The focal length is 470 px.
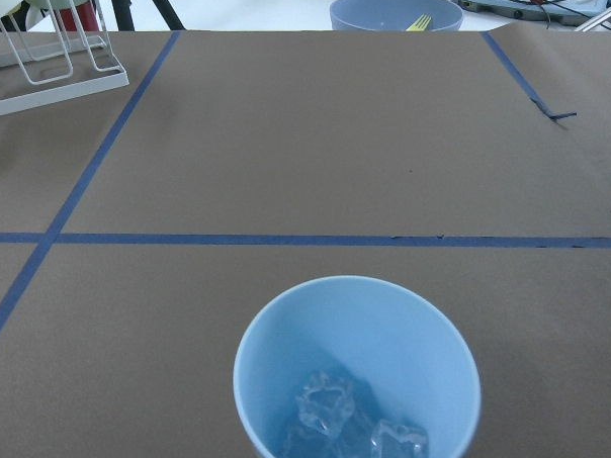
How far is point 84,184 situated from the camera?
0.365 metres

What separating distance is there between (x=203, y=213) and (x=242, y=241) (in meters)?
0.042

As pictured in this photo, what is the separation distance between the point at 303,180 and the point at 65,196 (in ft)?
0.597

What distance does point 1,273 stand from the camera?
0.968ft

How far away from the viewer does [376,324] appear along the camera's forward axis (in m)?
0.184

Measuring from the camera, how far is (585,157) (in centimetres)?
39.2

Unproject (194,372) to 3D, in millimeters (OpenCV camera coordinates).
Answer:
(-57, 74, 243)

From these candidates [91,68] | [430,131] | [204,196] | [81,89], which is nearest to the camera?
[204,196]

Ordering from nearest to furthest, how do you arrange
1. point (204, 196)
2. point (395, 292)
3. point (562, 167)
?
1. point (395, 292)
2. point (204, 196)
3. point (562, 167)

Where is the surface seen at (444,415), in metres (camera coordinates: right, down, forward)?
(0.050, 0.067, 0.169)

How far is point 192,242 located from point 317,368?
15.3 centimetres

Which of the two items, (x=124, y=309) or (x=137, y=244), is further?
(x=137, y=244)

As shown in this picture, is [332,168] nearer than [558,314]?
No

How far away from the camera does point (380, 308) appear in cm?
18.0

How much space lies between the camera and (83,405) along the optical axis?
0.753 ft

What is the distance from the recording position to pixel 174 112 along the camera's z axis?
1.481 ft

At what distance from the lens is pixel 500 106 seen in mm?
459

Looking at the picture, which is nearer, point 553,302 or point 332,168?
point 553,302

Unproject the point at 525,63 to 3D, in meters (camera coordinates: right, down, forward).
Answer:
(0.249, -0.188, 0.534)

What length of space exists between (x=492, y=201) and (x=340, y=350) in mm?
209

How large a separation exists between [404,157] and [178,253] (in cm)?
20.1

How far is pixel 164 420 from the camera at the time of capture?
0.736 ft

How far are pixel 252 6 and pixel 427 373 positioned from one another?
100.3 cm
